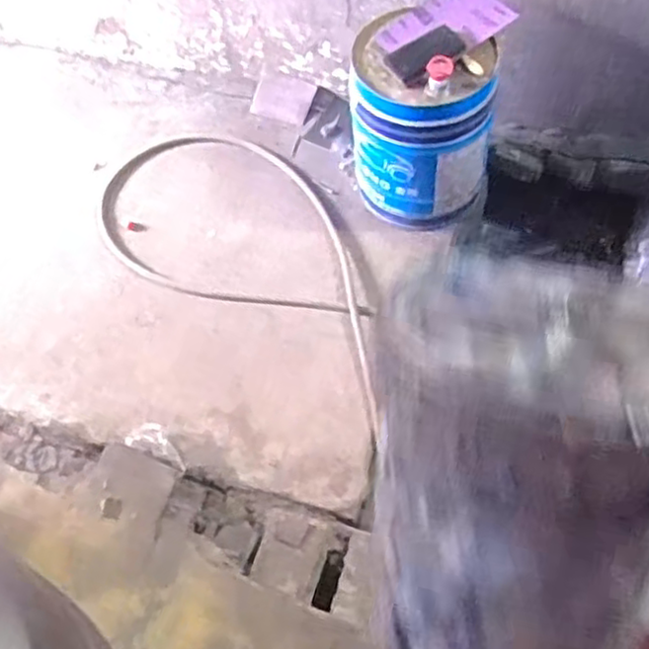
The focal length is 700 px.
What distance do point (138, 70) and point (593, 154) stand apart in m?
1.175

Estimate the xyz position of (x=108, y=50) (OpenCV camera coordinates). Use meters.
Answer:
(-0.567, -0.720, 1.839)

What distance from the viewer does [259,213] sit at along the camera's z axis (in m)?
1.545

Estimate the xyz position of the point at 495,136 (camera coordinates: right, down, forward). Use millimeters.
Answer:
(402, -442, 1620)

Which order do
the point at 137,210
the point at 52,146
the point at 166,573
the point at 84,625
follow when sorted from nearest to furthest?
the point at 84,625
the point at 166,573
the point at 137,210
the point at 52,146

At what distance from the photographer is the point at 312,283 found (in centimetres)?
142.6

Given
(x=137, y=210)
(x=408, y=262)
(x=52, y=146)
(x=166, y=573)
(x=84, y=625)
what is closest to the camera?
(x=84, y=625)

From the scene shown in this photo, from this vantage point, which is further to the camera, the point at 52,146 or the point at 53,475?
the point at 52,146

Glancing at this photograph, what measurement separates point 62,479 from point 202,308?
0.401 m

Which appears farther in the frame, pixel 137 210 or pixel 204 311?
pixel 137 210

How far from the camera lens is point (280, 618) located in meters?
1.109

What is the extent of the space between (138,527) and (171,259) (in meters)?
0.568

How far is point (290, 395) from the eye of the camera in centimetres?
131.3

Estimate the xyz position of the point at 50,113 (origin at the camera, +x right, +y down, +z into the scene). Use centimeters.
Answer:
(-70.6, -54.8, 182.5)

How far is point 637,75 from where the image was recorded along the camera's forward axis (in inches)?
53.54

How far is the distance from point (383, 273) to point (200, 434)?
1.521 ft

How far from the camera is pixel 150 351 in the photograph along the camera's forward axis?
1408 mm

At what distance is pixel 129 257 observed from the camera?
4.980ft

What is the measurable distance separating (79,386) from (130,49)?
36.97 inches

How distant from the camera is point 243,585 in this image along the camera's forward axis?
1.134 meters

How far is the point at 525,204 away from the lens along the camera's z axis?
1.667 m

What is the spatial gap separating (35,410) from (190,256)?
0.428 meters

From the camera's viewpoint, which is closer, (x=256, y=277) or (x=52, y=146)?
(x=256, y=277)
